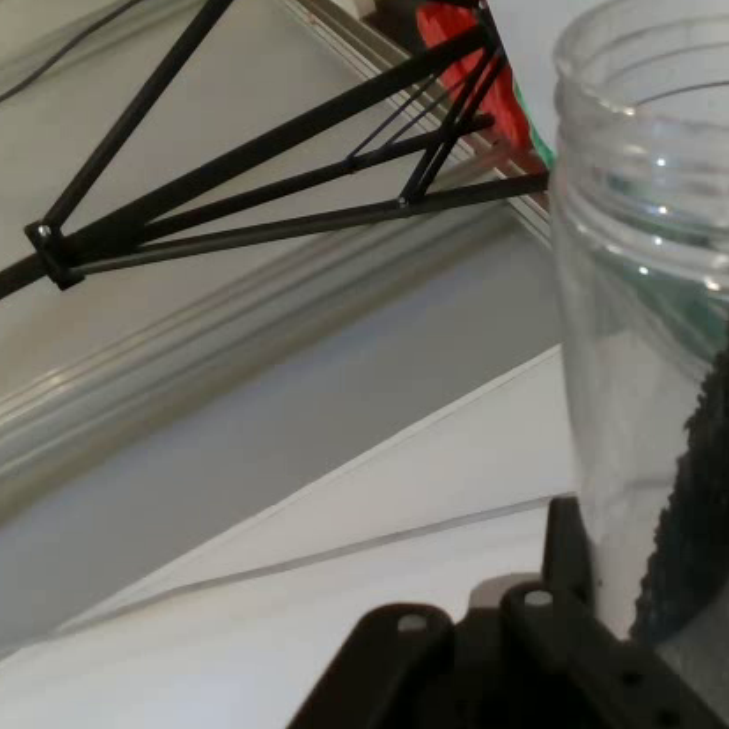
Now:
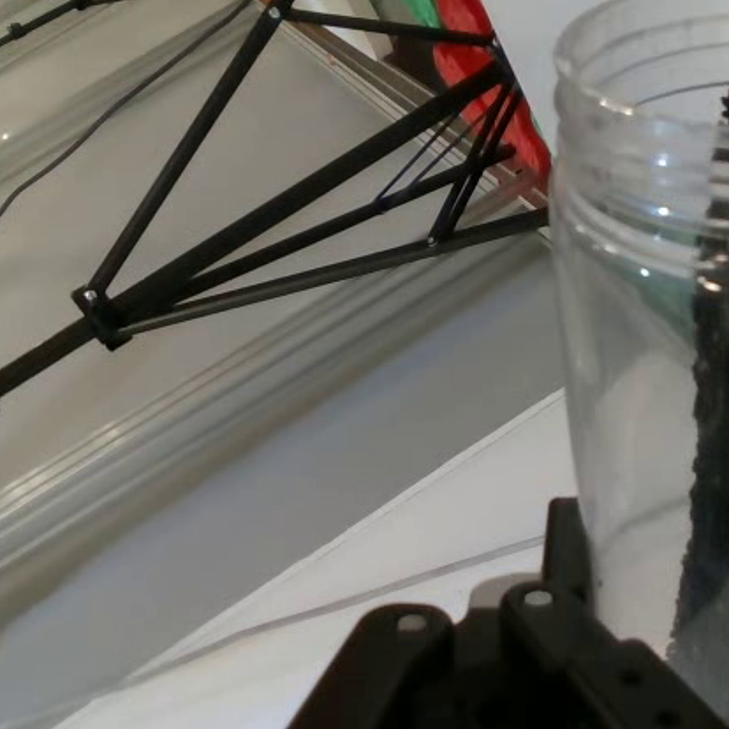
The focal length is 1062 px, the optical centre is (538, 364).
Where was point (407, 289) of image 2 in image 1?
[373, 252]
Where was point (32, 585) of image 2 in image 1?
out of view
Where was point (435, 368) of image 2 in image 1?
[397, 334]
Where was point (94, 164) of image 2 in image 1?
[56, 106]
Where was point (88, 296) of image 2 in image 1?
[42, 232]
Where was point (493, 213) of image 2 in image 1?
[467, 181]
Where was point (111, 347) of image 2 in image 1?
[62, 287]
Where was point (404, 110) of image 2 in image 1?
[378, 69]
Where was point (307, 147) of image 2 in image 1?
[278, 103]
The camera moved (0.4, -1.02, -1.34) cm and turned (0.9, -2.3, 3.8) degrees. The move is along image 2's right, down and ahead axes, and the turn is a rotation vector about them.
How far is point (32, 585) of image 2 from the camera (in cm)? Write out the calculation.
In image 1: out of view, so can't triangulate
Depth by eye ≈ 116.2 cm
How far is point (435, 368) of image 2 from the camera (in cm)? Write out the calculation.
In image 1: (397, 334)
Lens distortion: small
Corrected for the turn = (397, 334) rotated by (-0.9, 2.3, -3.8) degrees = (439, 359)
Parallax in y = 359 - 368 = -9 px, too small to triangulate
Depth by eye ≈ 115.6 cm
